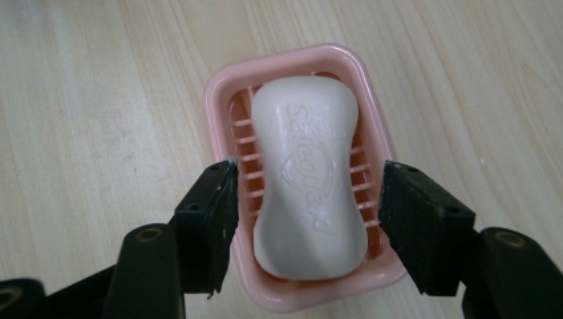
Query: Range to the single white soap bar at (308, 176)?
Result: 12.3 cm
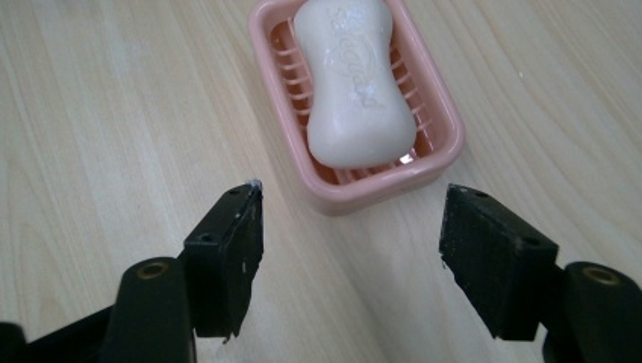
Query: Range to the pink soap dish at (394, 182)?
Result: 15.6 cm
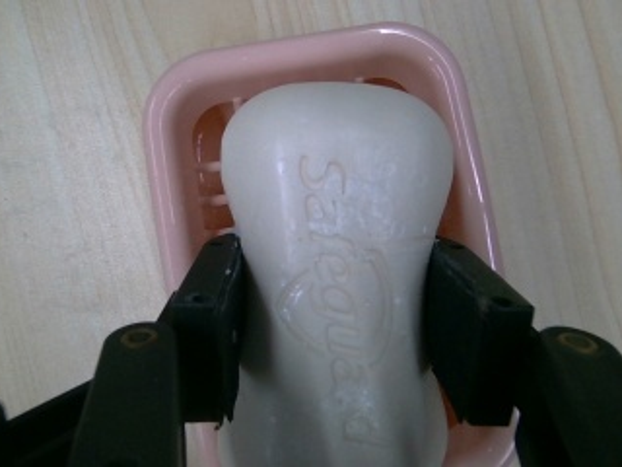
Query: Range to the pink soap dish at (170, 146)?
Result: 10.5 cm
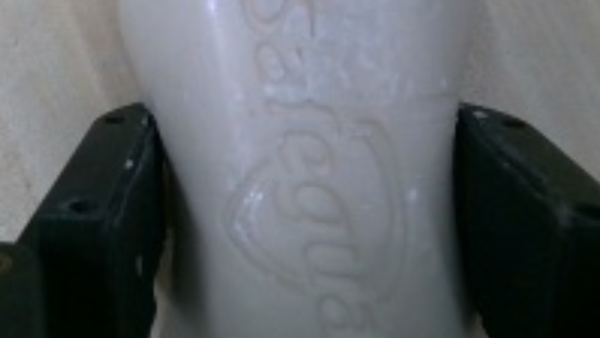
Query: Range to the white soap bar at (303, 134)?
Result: 7.6 cm
